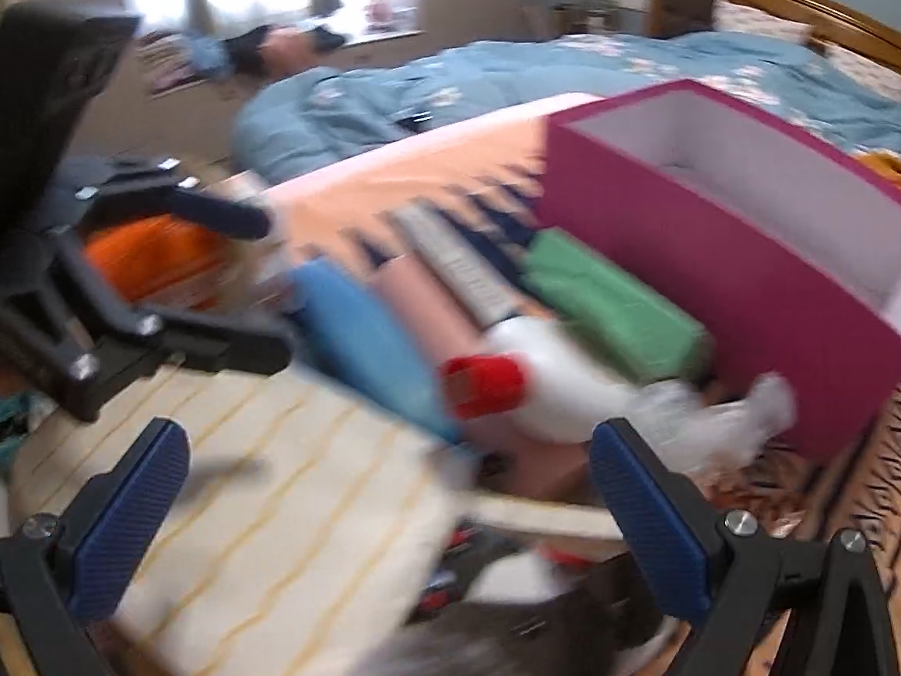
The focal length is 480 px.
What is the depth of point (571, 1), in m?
2.287
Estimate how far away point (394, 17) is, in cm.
236.9
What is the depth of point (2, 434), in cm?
81.6
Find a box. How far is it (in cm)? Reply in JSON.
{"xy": [649, 176], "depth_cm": 24.9}
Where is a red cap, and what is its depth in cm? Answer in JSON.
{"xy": [485, 383], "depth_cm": 16.2}
